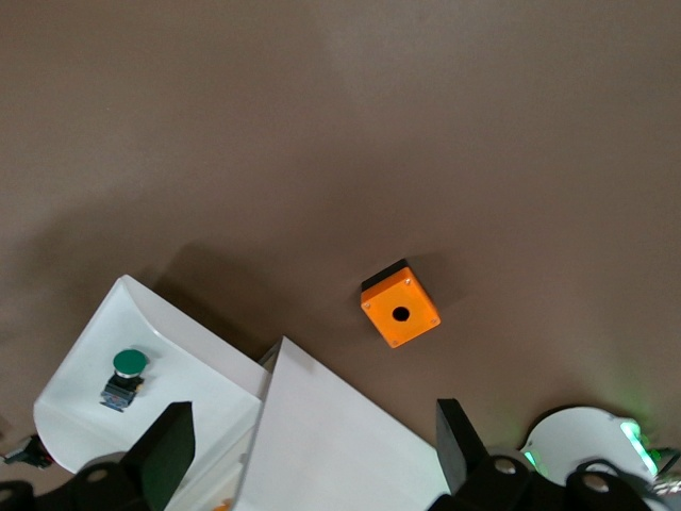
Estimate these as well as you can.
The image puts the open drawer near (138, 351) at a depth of 52.6 centimetres.
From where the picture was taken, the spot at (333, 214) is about 53.8 centimetres away.
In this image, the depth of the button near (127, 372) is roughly 50.8 centimetres.
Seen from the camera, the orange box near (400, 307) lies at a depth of 52.9 centimetres.
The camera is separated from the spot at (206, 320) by 61.2 centimetres.
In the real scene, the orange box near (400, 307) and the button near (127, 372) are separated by 35.2 centimetres, point to point.
